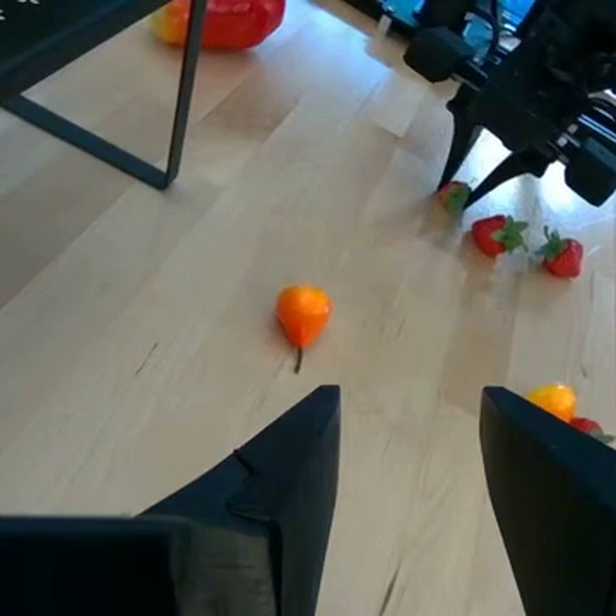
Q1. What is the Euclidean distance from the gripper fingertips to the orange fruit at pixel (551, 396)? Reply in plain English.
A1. The orange fruit at pixel (551, 396) is 27.7 cm away.

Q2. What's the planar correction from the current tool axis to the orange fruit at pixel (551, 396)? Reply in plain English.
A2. In the gripper's own frame, pointing the fingers straight at the orange fruit at pixel (551, 396) calls for a shift of 11.5 cm to the right and 11.7 cm down.

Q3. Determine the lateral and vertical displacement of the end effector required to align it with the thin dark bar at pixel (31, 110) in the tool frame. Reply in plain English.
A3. 22.4 cm to the left and 5.8 cm up should do it.

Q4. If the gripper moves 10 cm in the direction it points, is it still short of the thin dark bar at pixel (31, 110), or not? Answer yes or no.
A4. Yes

